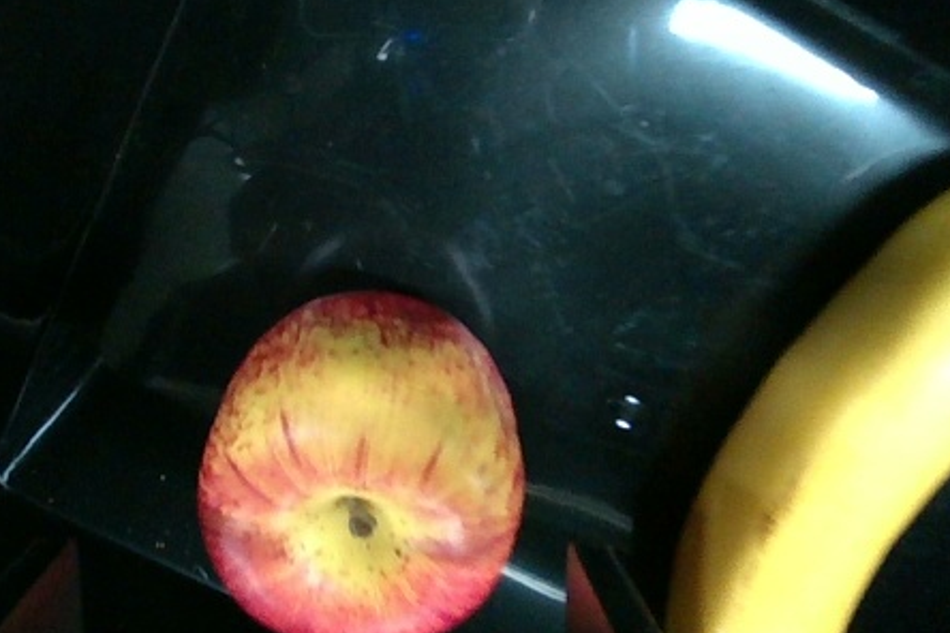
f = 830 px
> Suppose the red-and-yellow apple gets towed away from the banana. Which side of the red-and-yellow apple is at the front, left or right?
Left.
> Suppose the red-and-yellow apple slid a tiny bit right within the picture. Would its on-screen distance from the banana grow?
No.
